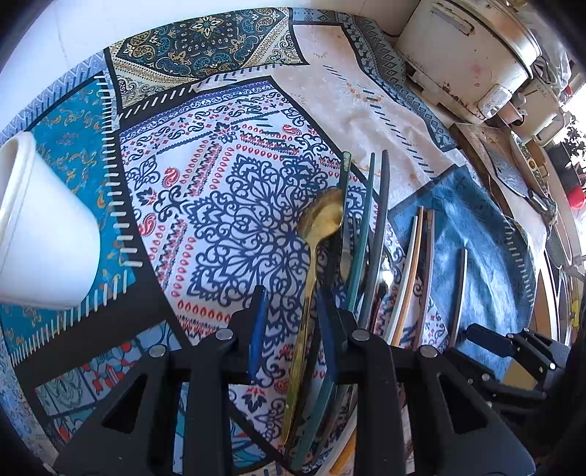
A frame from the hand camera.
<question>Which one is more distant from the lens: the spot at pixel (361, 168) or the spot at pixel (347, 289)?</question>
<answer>The spot at pixel (361, 168) is further.</answer>
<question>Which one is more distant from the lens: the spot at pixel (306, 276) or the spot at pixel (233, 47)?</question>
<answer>The spot at pixel (233, 47) is further.</answer>
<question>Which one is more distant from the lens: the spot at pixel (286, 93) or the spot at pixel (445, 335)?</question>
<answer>The spot at pixel (286, 93) is further.</answer>
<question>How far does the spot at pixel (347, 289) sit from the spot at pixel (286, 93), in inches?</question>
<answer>I get 7.9 inches.</answer>
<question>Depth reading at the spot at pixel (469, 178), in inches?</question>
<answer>8.1 inches.</answer>
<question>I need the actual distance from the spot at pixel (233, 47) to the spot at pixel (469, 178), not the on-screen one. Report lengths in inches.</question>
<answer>Just about 13.2 inches.</answer>
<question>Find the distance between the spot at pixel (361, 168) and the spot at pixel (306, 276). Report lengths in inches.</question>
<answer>approx 4.2 inches</answer>
